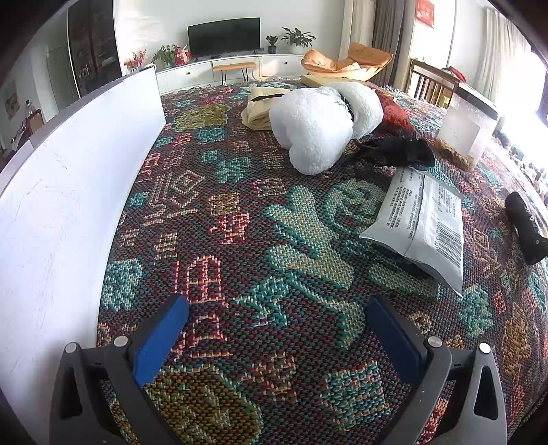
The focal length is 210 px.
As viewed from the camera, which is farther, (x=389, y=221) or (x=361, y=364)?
(x=389, y=221)

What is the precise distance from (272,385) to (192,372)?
41 mm

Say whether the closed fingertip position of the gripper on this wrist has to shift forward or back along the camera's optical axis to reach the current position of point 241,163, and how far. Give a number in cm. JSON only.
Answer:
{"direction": "forward", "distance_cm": 5.4}

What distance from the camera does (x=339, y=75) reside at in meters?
1.352

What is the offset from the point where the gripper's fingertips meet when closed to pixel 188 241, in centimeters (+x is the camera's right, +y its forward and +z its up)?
(-6.0, 0.4, 3.1)

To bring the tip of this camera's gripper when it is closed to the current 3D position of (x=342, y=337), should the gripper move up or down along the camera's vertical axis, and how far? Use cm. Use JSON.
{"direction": "down", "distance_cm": 2.0}

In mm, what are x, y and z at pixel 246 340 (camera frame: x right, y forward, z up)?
(-16, 99, -54)

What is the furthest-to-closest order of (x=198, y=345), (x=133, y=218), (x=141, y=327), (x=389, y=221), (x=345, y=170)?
(x=345, y=170)
(x=133, y=218)
(x=389, y=221)
(x=198, y=345)
(x=141, y=327)

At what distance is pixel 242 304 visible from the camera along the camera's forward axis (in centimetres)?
11.1

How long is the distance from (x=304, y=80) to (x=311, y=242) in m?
0.429

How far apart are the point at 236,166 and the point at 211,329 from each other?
0.452ft

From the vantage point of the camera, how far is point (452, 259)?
0.103m

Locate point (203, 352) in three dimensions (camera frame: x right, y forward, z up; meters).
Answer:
(-0.038, 0.093, -0.061)

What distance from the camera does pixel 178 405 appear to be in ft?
0.242

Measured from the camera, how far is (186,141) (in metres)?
0.213

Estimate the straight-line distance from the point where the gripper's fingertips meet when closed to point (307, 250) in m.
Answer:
0.032

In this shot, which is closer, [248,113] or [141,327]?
[141,327]

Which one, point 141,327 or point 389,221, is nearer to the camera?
point 141,327

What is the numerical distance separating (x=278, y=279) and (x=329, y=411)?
8.1 cm

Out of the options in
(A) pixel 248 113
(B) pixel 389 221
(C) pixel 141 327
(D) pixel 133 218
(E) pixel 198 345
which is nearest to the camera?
(C) pixel 141 327

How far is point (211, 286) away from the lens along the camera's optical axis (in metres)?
0.116

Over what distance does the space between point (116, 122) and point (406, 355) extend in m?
0.250

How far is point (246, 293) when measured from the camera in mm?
114

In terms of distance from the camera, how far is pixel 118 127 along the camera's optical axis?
0.131 meters

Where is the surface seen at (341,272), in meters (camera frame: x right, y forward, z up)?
(0.039, 0.123, -0.023)

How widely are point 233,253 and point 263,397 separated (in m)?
0.086

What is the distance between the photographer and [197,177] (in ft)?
0.569
